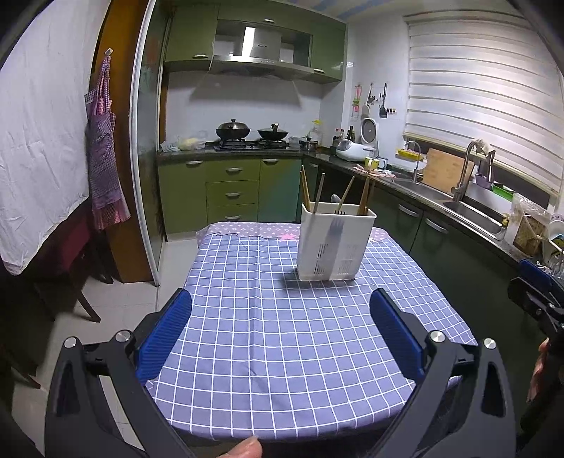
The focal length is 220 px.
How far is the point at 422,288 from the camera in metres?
0.44

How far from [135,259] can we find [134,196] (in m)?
0.48

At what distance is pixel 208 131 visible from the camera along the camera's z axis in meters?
1.97

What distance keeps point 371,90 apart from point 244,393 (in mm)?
2283

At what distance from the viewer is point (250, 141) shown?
2147 millimetres

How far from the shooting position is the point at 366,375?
25.6 cm

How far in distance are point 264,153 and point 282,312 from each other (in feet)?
5.35

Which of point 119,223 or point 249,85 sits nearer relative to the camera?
point 119,223

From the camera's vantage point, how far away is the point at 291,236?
0.63m

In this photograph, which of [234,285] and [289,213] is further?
[289,213]

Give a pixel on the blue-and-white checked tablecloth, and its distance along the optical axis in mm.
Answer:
(275,335), 326 mm

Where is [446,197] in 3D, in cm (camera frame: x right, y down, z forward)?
(102.1, -20.3, 103.4)

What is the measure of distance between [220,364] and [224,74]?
237.0cm

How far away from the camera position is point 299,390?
23.7 centimetres

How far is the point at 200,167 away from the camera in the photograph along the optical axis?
1639 millimetres

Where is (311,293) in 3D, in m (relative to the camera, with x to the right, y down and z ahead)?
(0.064, 0.126, 0.422)

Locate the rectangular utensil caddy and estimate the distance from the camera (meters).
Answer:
[335, 243], 0.413 meters

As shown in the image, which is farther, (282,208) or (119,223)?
(282,208)

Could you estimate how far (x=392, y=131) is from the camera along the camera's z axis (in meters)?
1.54
